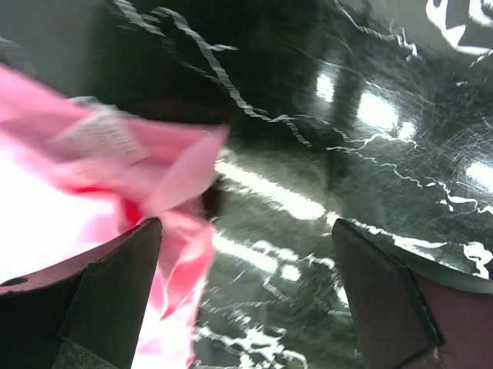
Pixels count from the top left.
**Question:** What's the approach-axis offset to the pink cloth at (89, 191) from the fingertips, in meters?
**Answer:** 0.012

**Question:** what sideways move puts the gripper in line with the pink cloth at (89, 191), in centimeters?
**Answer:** left 7.7

